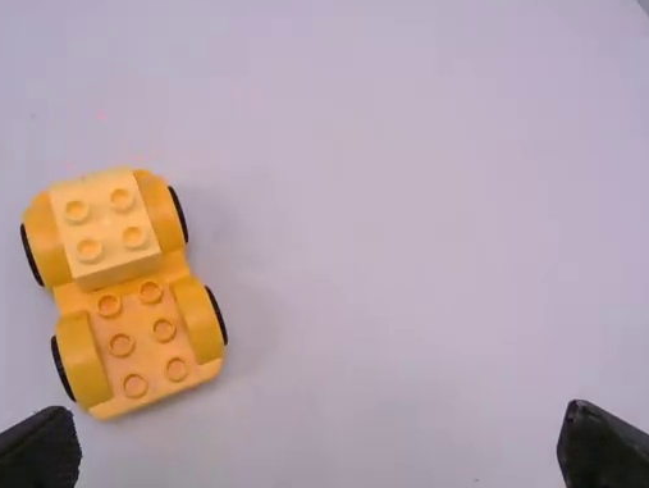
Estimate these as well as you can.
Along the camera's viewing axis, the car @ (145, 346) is 187 millimetres out.
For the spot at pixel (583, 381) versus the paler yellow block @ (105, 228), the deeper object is the spot at pixel (583, 381).
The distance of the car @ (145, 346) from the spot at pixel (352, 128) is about 159 millimetres.
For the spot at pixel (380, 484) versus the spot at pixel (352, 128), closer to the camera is the spot at pixel (380, 484).
